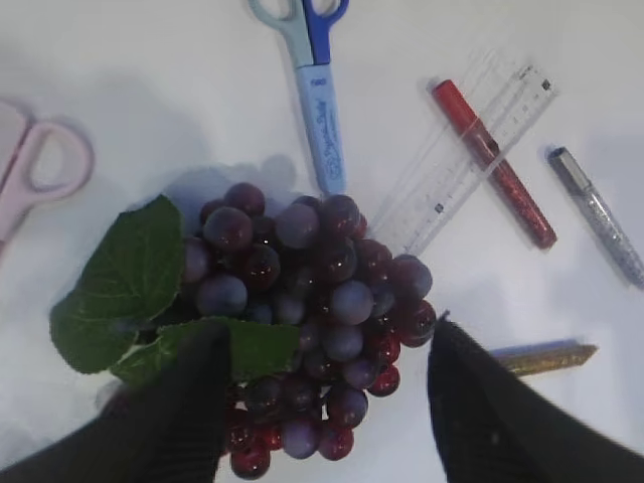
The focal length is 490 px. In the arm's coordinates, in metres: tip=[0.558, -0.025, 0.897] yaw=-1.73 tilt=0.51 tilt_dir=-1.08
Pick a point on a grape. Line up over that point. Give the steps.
Grape: at (302, 313)
Where the gripper would land: (248, 295)
Error right in the picture ≈ 0.029 m
Error up in the picture ≈ -0.015 m
Picture right, in the arm's axes = (cos(yaw), sin(yaw)) = (cos(-1.73), sin(-1.73)) = (-0.159, -0.987)
Picture up, in the arm's axes = (-sin(yaw), cos(yaw)) = (0.987, -0.159)
Move = error right * picture right + error up * picture up = 0.029 * (-0.159, -0.987) + (-0.015) * (0.987, -0.159) = (-0.019, -0.026) m
Goal = tip + move = (0.558, -0.025) + (-0.019, -0.026) = (0.539, -0.051) m
Distance to move = sqrt((-0.019)^2 + (-0.026)^2) = 0.032 m
Lined up already (within 0.02 m)? 0.032 >= 0.02, so no
